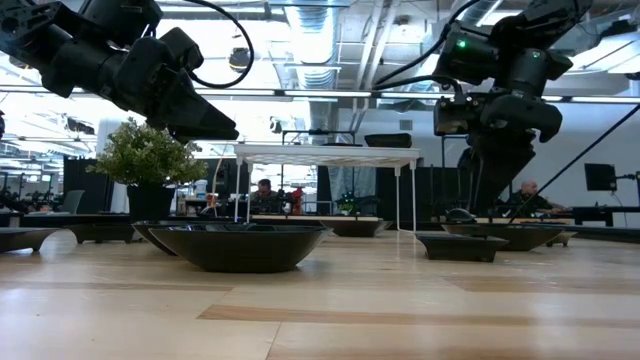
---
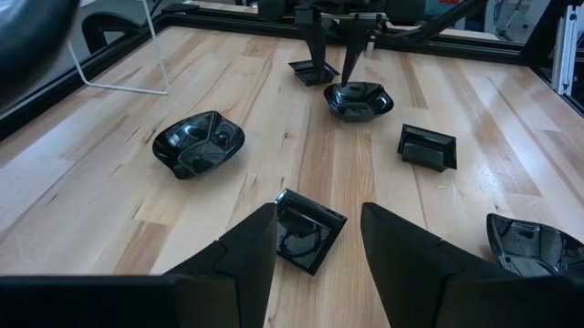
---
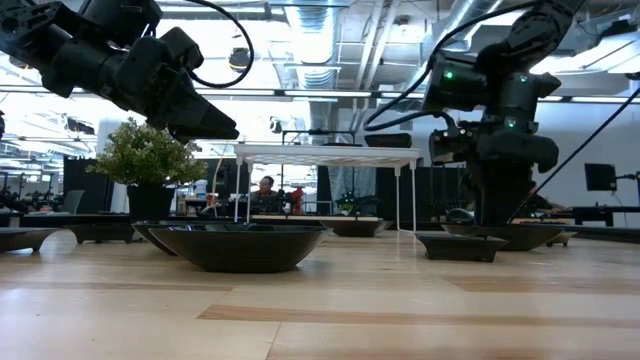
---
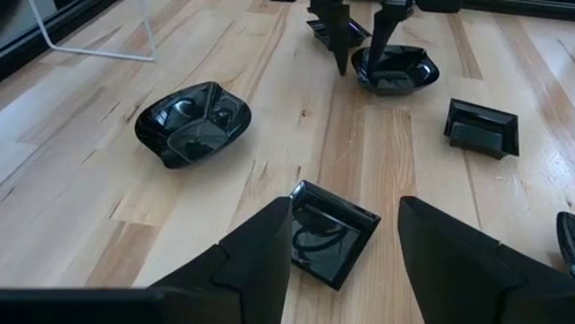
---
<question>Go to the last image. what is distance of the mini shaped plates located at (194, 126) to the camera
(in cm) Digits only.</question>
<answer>30.2</answer>
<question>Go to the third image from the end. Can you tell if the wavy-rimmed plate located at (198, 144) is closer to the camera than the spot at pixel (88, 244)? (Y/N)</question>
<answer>N</answer>
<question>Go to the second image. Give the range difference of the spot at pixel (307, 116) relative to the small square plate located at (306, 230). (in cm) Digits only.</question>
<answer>14.2</answer>
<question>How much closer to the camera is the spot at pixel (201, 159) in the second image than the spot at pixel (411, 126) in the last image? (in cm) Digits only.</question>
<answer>5.3</answer>
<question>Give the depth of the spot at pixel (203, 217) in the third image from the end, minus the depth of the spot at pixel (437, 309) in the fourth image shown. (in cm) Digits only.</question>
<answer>18.1</answer>
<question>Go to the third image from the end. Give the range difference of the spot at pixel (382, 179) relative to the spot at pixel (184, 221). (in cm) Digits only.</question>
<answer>5.4</answer>
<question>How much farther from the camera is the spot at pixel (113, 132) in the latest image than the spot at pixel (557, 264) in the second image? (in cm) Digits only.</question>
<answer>11.0</answer>
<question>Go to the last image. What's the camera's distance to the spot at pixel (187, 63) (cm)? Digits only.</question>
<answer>41.6</answer>
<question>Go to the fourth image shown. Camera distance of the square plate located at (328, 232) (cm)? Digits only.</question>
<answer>24.8</answer>
